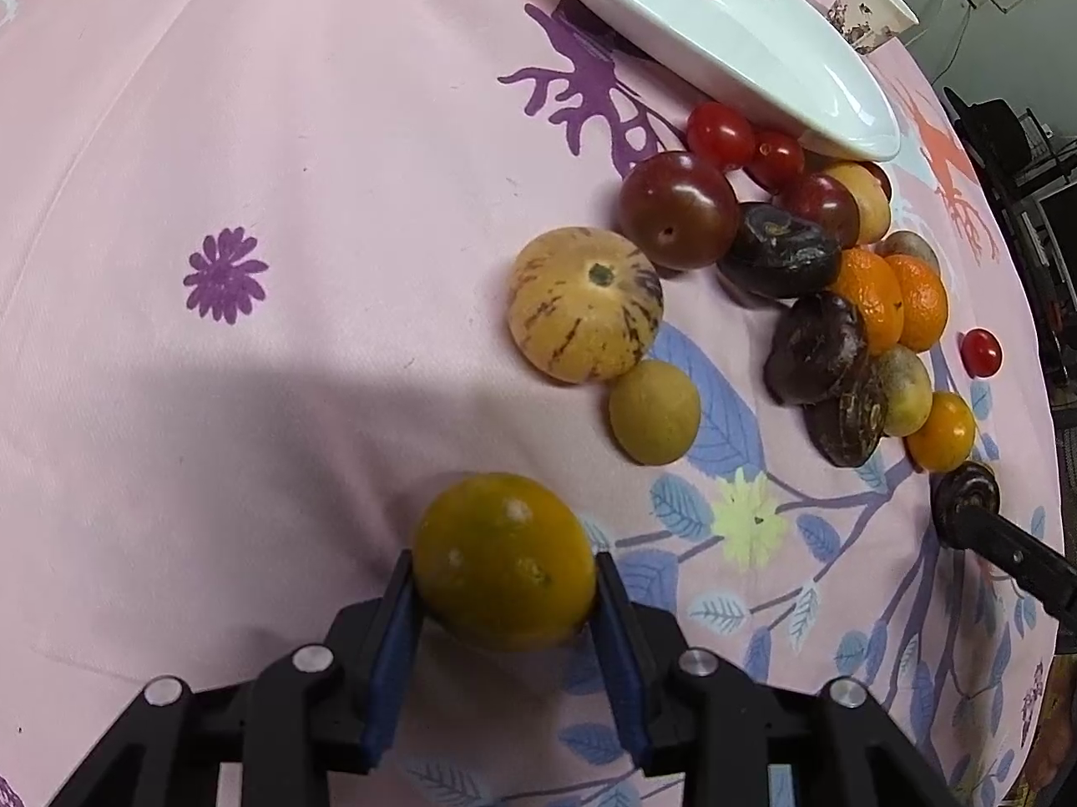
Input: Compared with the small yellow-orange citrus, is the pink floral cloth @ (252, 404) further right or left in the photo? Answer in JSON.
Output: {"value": "left"}
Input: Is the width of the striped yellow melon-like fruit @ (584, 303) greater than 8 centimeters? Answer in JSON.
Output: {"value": false}
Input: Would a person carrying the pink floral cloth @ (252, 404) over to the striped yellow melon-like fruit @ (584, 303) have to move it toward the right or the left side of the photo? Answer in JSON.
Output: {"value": "right"}
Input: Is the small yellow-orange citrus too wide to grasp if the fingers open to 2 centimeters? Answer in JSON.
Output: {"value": true}
